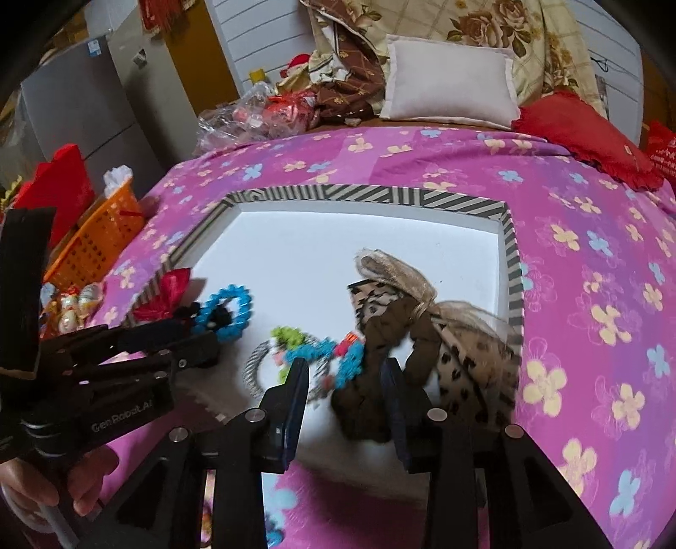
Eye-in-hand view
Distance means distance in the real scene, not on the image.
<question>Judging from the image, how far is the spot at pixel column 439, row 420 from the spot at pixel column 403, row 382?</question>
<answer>2.6 cm</answer>
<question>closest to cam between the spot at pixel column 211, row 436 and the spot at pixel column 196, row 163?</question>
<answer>the spot at pixel column 211, row 436</answer>
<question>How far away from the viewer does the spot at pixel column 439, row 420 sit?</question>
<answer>7.2 cm</answer>
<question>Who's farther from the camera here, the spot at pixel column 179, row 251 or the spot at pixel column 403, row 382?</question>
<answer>the spot at pixel column 179, row 251</answer>
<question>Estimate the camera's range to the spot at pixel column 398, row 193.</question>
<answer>22.6 cm</answer>
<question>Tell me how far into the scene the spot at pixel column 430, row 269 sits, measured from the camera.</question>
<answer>20.2 cm</answer>
